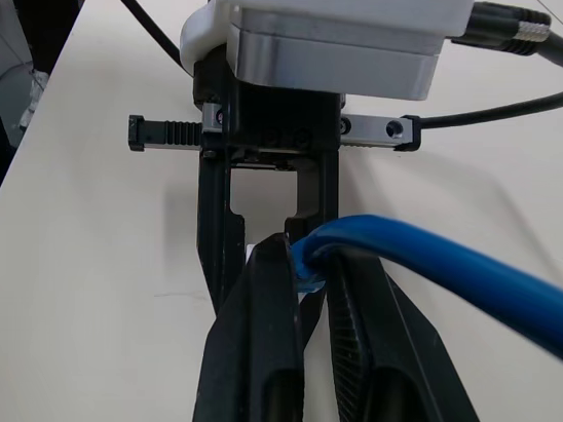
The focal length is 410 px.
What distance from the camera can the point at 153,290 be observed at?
166 millimetres

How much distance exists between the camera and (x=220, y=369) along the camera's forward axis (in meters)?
0.06

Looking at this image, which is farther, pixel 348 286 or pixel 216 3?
pixel 216 3

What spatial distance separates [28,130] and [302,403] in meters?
0.22

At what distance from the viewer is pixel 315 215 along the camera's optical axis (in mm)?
133

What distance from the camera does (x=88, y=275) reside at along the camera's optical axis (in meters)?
0.17

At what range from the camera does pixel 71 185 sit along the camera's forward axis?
7.74 inches

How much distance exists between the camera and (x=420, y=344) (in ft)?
0.21

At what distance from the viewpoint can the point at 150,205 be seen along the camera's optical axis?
0.19 metres

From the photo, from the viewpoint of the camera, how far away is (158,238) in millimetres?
182

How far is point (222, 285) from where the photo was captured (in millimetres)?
128

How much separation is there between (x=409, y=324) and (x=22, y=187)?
0.20 m

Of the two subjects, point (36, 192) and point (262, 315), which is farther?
point (36, 192)

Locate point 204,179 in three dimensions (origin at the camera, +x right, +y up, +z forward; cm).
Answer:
(-2.5, 1.0, 13.1)

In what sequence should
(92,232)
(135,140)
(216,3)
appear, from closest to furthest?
(216,3)
(135,140)
(92,232)

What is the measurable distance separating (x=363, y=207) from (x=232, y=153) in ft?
0.30

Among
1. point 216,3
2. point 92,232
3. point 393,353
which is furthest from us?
point 92,232

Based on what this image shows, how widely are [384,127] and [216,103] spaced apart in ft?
0.21

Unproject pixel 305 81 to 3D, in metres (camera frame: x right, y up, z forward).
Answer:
(0.005, 0.027, 0.084)

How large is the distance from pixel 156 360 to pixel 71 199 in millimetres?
93

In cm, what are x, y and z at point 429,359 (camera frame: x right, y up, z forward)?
(2.3, -2.3, 6.3)

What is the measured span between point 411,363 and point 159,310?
4.80 inches

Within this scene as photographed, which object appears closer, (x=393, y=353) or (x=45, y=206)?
(x=393, y=353)
